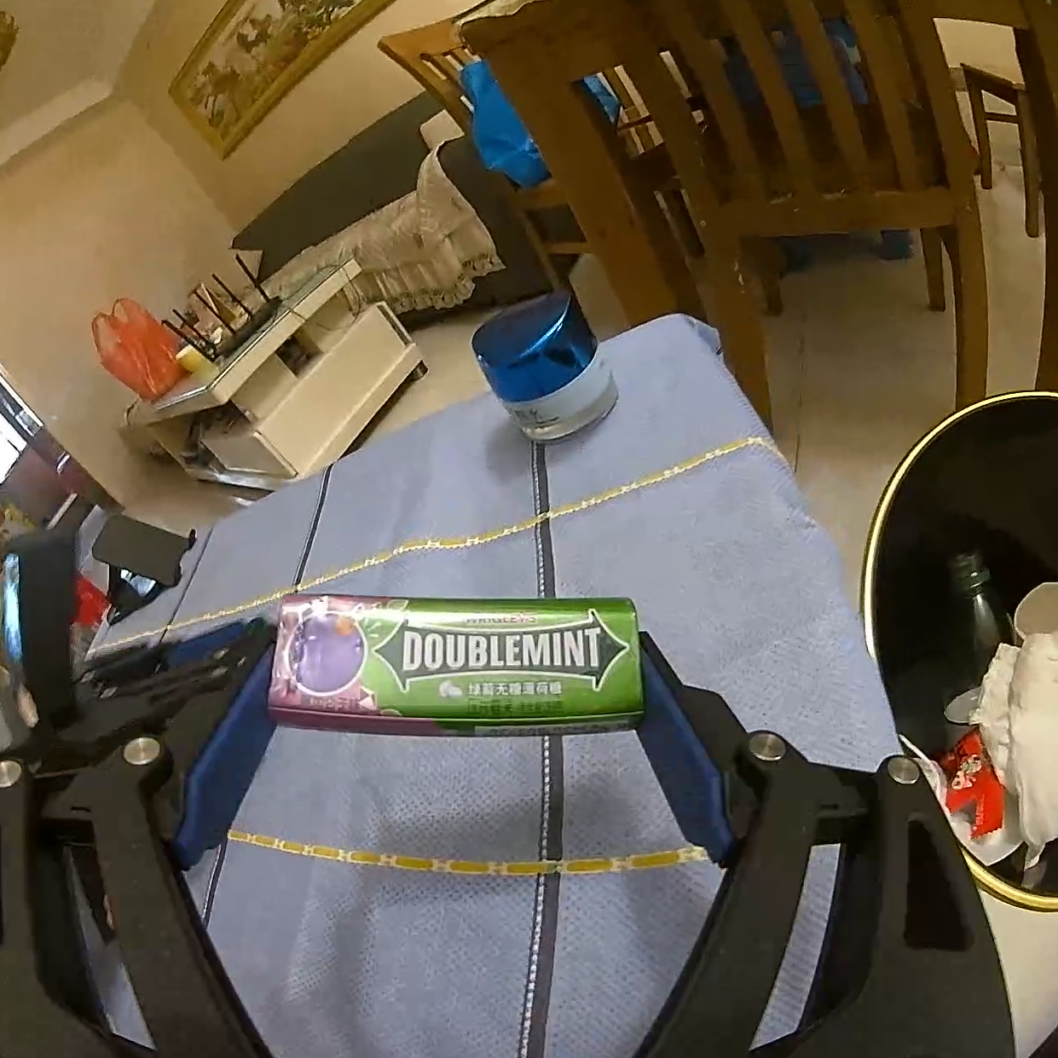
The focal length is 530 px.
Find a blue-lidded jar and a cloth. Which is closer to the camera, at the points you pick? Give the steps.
Blue-lidded jar: at (545, 364), depth ≈ 25.1 cm
Cloth: at (447, 935), depth ≈ 13.0 cm
Depths: 13.0 < 25.1
Answer: cloth
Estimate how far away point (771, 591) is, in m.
0.159
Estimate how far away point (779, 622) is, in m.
0.150
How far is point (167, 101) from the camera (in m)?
2.408
